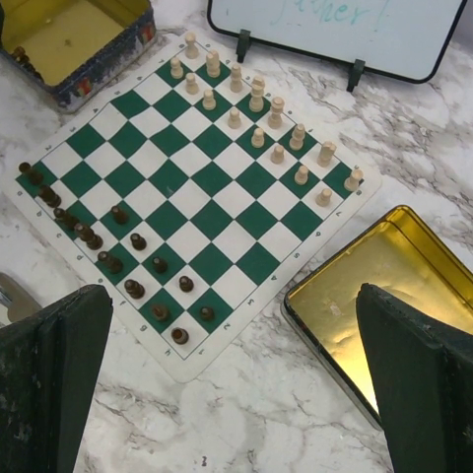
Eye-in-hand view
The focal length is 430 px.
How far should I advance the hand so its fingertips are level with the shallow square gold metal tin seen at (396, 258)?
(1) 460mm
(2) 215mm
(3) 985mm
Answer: 2
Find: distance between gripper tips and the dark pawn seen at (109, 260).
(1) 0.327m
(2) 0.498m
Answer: 1
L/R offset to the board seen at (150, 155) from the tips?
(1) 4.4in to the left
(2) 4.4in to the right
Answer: 1
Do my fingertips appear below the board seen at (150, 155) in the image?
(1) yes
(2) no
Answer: 1
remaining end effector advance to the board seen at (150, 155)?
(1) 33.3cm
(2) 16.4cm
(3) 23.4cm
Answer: 1
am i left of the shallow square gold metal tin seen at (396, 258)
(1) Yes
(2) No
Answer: 1
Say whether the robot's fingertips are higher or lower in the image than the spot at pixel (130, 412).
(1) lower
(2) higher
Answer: 2
